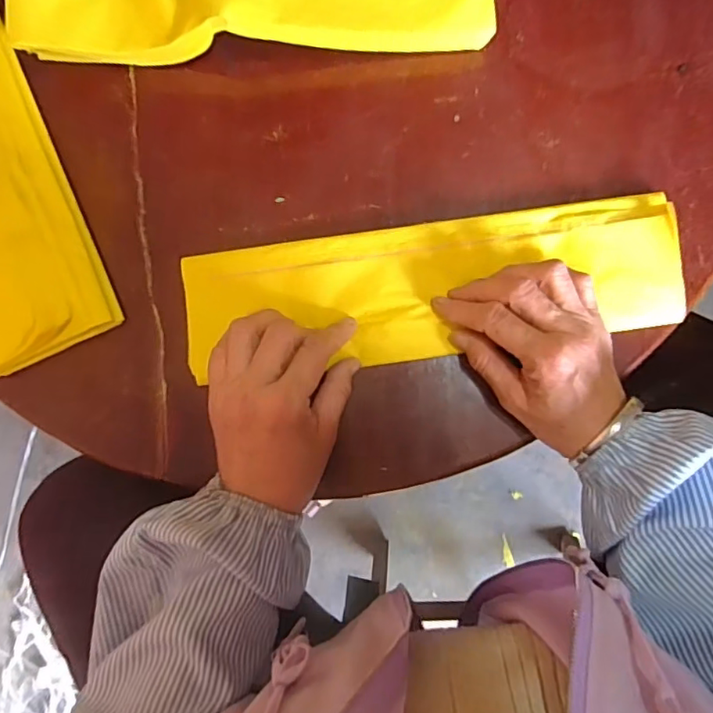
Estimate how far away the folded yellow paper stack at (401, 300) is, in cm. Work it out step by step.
Edges: (187, 322), (681, 256)
True span: about 36.4 cm
Apparent span = sqrt((681 - 187)^2 + (322 - 256)^2) = 498 px
Focal length: about 550 px
Distance = focal length * true span / apparent span = 550 * 36.4 / 498 = 40.2 cm
